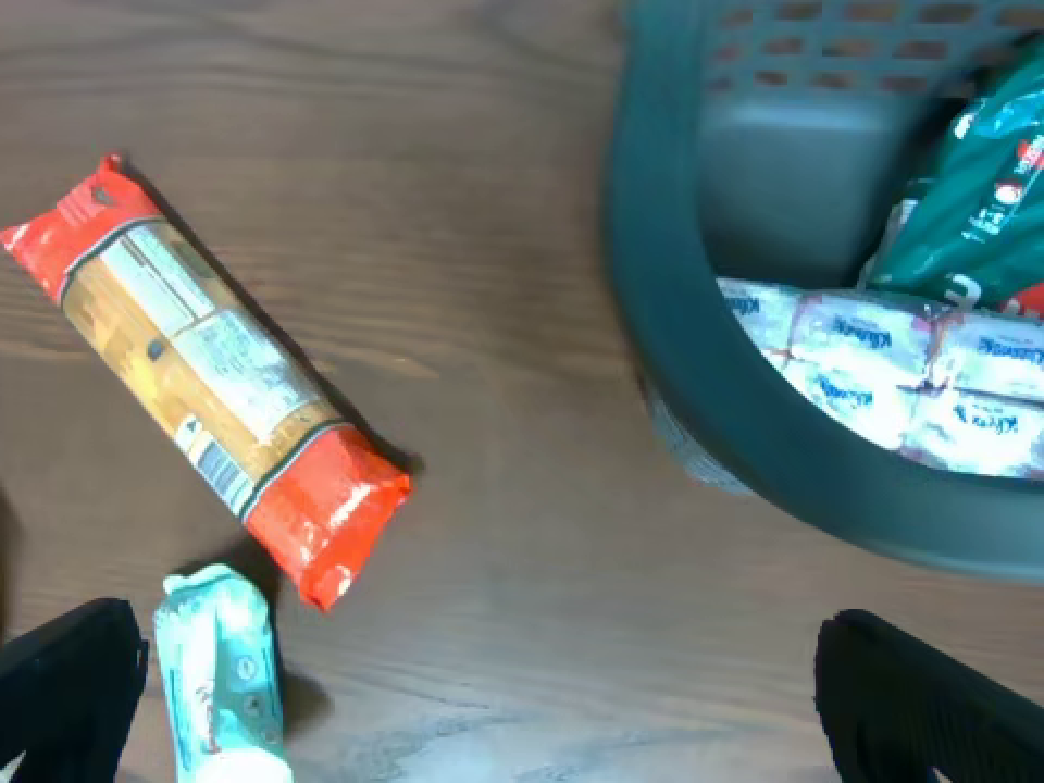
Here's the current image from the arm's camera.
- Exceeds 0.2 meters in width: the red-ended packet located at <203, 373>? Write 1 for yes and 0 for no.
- 0
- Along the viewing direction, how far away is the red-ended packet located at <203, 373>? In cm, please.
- 39.3 centimeters
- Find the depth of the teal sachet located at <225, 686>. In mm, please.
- 349 millimeters
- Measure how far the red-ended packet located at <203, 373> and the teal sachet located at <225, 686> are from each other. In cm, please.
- 16.5 centimeters
